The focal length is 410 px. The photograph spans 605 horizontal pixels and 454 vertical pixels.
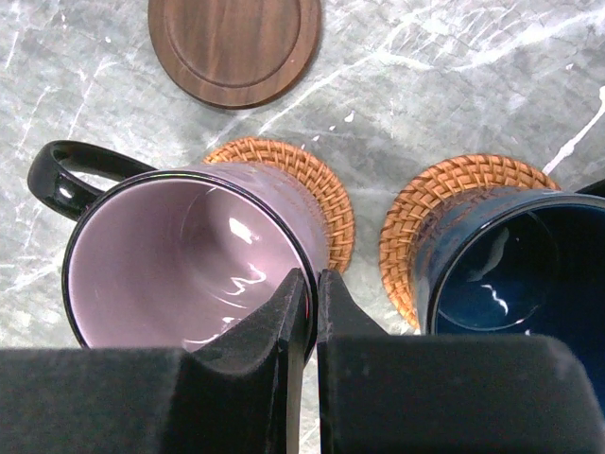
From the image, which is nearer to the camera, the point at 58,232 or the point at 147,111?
the point at 147,111

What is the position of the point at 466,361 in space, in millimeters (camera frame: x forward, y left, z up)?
(32, -13, -11)

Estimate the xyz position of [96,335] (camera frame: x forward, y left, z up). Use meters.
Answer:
(0.149, 0.072, -0.038)

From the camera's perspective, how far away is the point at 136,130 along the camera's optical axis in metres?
0.23

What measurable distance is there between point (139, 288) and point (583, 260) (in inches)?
7.62

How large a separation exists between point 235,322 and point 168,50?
5.67 inches

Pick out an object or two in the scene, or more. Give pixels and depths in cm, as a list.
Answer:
- woven coaster (324,189): 22.1 cm
- mauve mug (179,256): 19.4 cm

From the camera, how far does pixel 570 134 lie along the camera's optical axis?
20.4cm

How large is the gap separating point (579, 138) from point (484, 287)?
0.09m

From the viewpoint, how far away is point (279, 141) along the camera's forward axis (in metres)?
0.22

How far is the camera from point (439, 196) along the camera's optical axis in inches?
8.37

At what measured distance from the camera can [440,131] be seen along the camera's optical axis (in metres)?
0.21

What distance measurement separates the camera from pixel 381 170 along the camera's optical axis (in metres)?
0.22

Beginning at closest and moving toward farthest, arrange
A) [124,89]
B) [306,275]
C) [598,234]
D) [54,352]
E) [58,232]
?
[54,352] < [306,275] < [598,234] < [124,89] < [58,232]

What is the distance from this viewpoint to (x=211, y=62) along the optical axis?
0.711ft

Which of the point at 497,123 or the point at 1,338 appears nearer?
the point at 497,123

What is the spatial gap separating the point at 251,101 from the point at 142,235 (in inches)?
3.61

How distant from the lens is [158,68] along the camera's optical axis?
22.7cm
